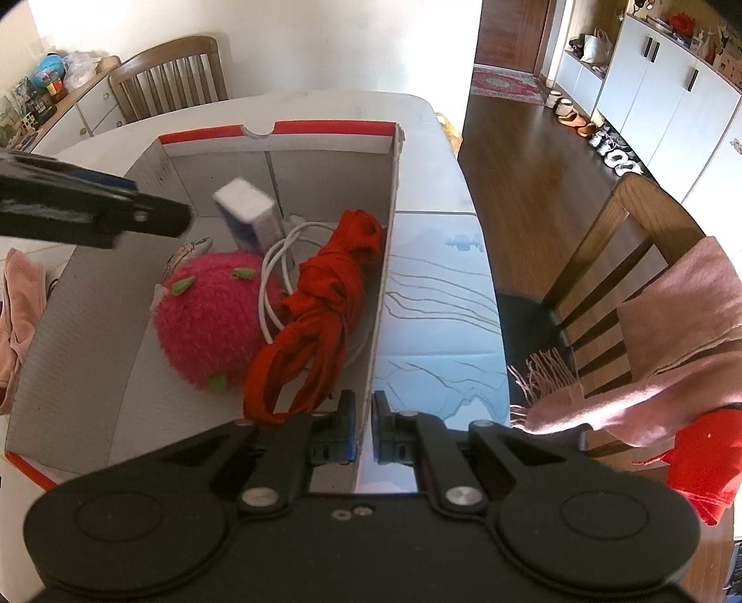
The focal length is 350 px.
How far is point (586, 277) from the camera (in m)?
1.171
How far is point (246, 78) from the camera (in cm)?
93.9
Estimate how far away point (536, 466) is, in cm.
6.2
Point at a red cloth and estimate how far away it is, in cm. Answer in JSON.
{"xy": [323, 311], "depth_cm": 19.3}
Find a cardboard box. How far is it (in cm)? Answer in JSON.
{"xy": [99, 398], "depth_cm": 19.5}
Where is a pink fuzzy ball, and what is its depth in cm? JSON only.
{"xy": [207, 325], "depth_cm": 18.3}
